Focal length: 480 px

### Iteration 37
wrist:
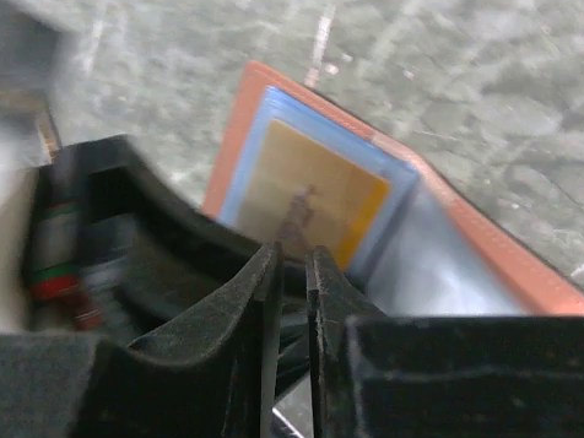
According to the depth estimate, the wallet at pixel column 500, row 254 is 17 cm from the camera.
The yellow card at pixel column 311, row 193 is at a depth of 22 cm.

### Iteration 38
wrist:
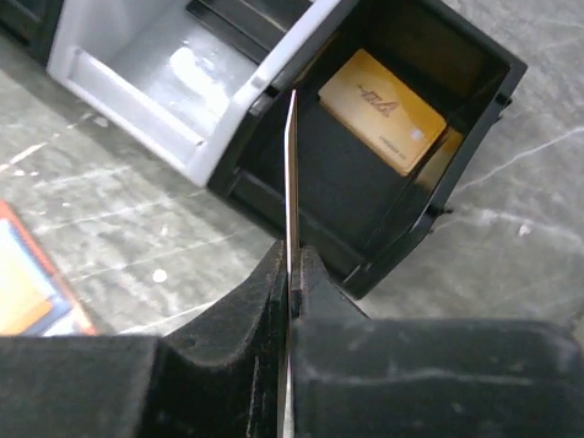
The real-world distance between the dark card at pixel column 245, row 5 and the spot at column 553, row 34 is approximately 27 cm.
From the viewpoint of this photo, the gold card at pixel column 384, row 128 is 35 cm away.
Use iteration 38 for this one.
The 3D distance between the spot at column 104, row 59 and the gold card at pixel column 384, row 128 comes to 20 cm.

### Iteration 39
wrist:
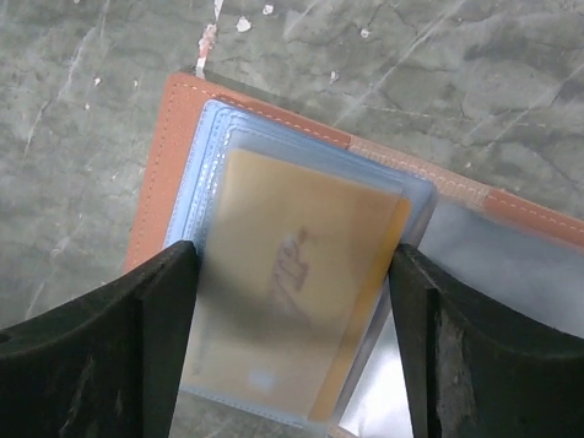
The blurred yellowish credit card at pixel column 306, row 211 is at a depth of 14 cm.
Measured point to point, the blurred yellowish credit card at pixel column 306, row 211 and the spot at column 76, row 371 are 8 cm apart.
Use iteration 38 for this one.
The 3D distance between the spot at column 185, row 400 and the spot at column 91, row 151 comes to 31 cm.
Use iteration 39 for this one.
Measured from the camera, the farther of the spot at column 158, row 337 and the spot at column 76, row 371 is the spot at column 158, row 337.
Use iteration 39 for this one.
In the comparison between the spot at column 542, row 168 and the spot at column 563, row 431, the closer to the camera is the spot at column 563, row 431.
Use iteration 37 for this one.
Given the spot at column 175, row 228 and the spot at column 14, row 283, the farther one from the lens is the spot at column 175, row 228.
